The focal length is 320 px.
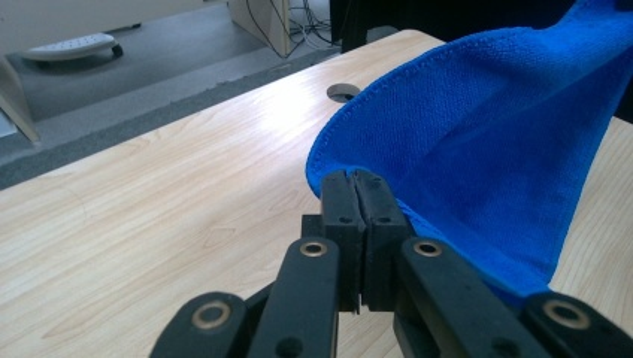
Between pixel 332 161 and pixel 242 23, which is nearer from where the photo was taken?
pixel 332 161

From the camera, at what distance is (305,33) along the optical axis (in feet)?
6.144

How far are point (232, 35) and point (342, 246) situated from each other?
2032 mm

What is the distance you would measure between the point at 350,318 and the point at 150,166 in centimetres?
26.3

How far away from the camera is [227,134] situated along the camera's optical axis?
0.390 metres

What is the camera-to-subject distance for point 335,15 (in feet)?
5.286

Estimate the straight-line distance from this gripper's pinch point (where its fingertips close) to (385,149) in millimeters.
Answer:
60

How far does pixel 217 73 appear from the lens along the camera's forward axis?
1574 millimetres

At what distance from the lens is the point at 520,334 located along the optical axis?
0.156 ft

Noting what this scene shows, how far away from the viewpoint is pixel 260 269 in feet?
0.907

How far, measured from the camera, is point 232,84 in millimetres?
1520

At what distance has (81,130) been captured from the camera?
1279mm

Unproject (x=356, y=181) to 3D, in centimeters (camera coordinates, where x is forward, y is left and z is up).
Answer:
(11.3, -1.4, -0.1)

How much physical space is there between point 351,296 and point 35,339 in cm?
27.9

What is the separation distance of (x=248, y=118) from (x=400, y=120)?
29.0cm

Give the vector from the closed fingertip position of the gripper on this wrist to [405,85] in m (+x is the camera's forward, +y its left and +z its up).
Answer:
(0.034, -0.030, 0.049)

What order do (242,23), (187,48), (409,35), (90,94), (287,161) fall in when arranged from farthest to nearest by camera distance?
(242,23), (187,48), (90,94), (409,35), (287,161)

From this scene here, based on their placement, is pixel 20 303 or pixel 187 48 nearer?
pixel 20 303

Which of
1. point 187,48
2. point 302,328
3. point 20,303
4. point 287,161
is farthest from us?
point 187,48

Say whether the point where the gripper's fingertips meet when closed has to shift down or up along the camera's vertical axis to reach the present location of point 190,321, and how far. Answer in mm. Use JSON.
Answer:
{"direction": "down", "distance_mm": 18}

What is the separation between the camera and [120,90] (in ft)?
4.794

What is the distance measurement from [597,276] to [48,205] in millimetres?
513

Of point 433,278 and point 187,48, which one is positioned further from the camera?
point 187,48

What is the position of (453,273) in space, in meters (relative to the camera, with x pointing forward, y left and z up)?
(0.062, -0.027, -0.019)

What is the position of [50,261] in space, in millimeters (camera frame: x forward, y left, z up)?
(276, 229, -72)

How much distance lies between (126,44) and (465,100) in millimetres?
2047

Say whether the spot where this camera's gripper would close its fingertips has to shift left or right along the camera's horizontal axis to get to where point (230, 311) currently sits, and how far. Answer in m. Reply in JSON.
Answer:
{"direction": "left", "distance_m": 0.026}
